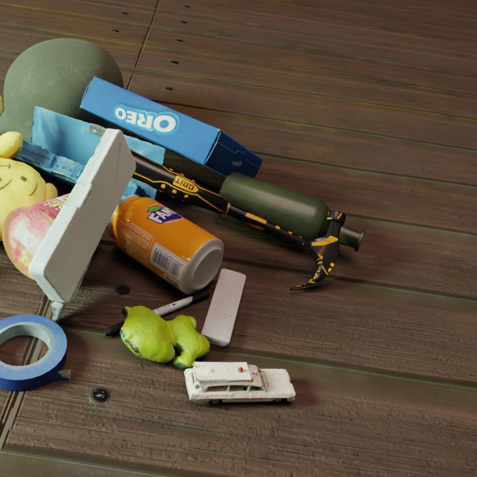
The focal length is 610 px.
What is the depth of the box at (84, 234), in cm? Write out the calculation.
Endpoints: (124, 135), (45, 295)
Physical size ≈ 19.8 cm
Size in pixels = √((124 − 45)² + (295 − 135)²) = 178 px
Depth = focal length × physical size / size in pixels = 610 × 19.8 / 178 = 67.9 cm
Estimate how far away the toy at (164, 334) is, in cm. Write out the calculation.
Endpoints: (120, 328), (209, 347)
Physical size ≈ 10.0 cm
Size in pixels = √((209 − 120)² + (347 − 328)²) = 91 px
Depth = focal length × physical size / size in pixels = 610 × 10.0 / 91 = 67.0 cm
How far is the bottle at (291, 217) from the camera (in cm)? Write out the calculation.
Endpoints: (224, 179), (361, 243)
Physical size ≈ 21.6 cm
Size in pixels = √((361 − 224)² + (243 − 179)²) = 151 px
Depth = focal length × physical size / size in pixels = 610 × 21.6 / 151 = 87.3 cm
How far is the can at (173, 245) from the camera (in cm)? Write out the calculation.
Endpoints: (116, 209), (216, 276)
Physical size ≈ 15.3 cm
Size in pixels = √((216 − 116)² + (276 − 209)²) = 120 px
Depth = focal length × physical size / size in pixels = 610 × 15.3 / 120 = 77.8 cm
